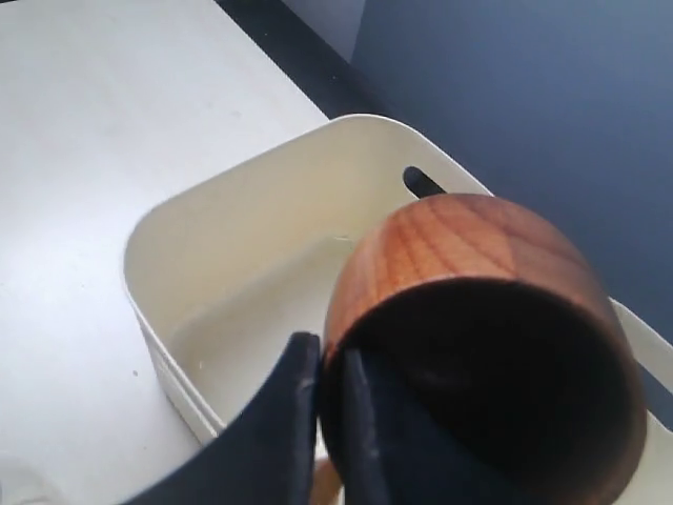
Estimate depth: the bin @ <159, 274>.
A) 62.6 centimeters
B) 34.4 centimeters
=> B
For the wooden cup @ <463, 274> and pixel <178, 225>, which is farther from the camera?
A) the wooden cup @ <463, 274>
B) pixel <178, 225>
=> B
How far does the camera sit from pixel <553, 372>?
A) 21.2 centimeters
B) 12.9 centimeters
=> B
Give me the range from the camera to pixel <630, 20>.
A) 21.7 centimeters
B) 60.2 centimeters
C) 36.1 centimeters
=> B
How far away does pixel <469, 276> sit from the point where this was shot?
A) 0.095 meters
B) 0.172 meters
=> A
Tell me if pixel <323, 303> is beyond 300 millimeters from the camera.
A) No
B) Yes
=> B
